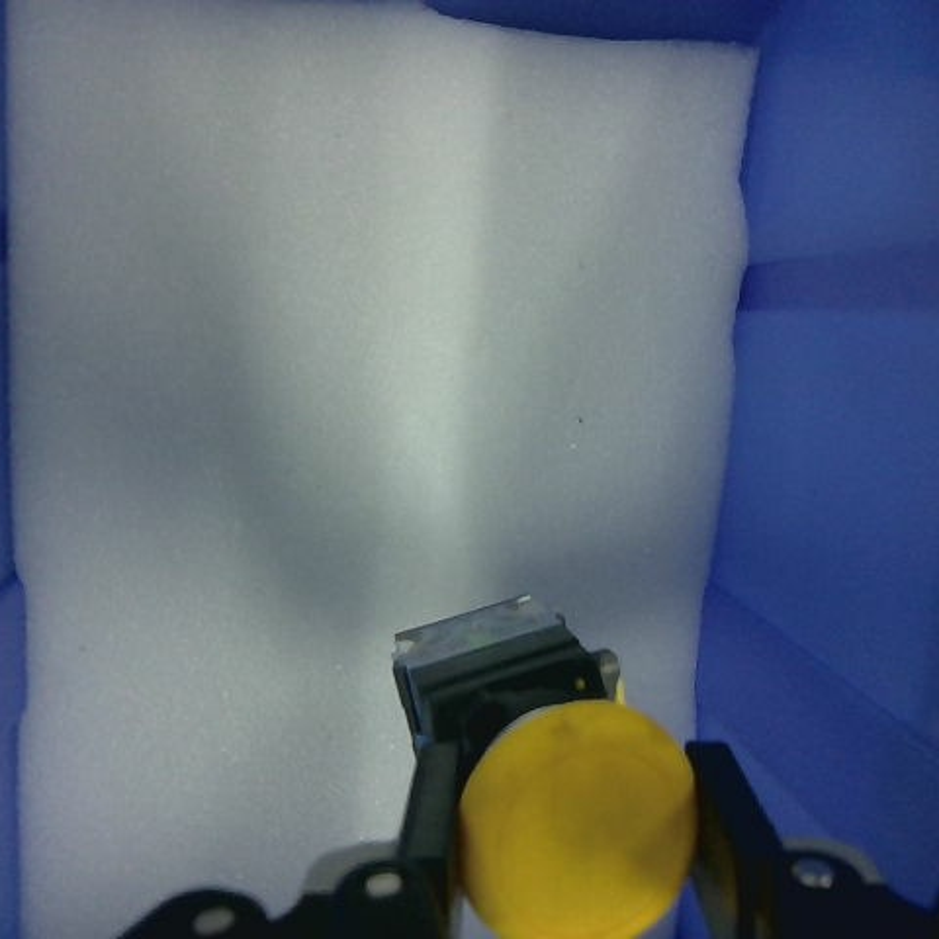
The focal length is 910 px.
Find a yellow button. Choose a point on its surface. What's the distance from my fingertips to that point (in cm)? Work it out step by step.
Where the fingertips would meet: pixel (571, 797), depth ≈ 16.0 cm
Yellow button: pixel (581, 801), depth ≈ 13.0 cm
Ahead = object depth - fingertip depth = 13.0 - 16.0 = -3.0 cm
Right of the fingertips ≈ -0.1 cm
Down from the fingertips ≈ -1.0 cm
Distance = √(ahead² + right² + down²) = √((-3.0)² + (-0.1)² + (-1.0)²) = 3.2 cm
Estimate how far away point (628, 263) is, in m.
0.225
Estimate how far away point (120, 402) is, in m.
0.210
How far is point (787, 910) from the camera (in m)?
0.105
